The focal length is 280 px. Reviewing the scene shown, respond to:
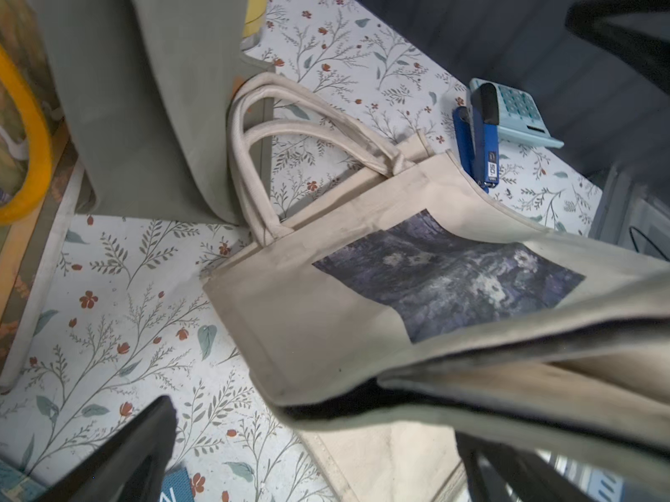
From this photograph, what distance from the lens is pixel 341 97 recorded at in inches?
17.06

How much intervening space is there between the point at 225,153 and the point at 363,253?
0.178 metres

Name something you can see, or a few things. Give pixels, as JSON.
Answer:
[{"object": "canvas bag", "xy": [302, 313]}]

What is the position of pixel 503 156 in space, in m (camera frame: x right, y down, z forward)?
(0.270, -0.144, 0.480)

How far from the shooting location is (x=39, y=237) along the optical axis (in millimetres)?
268

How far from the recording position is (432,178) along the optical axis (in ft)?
1.205

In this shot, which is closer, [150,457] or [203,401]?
[150,457]

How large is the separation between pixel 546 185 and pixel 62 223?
0.669m

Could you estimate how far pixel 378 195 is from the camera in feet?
1.108

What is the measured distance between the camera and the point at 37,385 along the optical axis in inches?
9.52

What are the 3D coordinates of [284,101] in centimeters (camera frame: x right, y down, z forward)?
(-7.4, -20.4, 40.6)

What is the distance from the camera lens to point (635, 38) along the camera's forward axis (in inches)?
6.26

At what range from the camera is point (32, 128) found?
0.220 m

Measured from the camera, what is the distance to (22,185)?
0.242 m

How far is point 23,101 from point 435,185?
0.415 m

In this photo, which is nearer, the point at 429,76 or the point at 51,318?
the point at 51,318

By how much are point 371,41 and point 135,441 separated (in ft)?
1.891

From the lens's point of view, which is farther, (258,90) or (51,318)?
(258,90)
